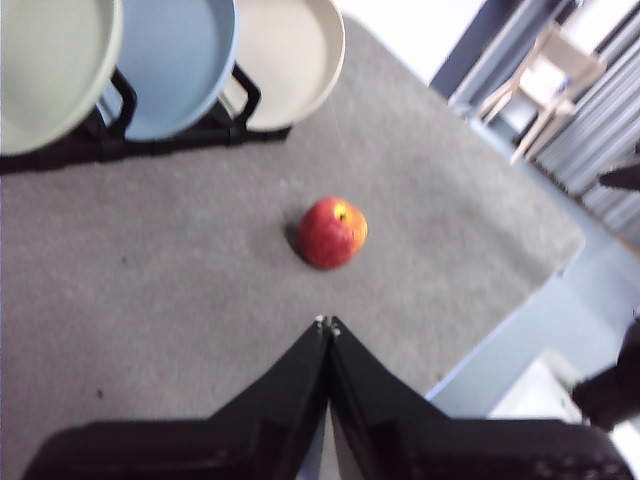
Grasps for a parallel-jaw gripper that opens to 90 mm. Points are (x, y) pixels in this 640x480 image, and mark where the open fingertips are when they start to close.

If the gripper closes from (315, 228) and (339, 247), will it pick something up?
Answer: No

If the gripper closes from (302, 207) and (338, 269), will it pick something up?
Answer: Yes

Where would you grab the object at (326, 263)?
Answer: [[295, 211], [363, 259]]

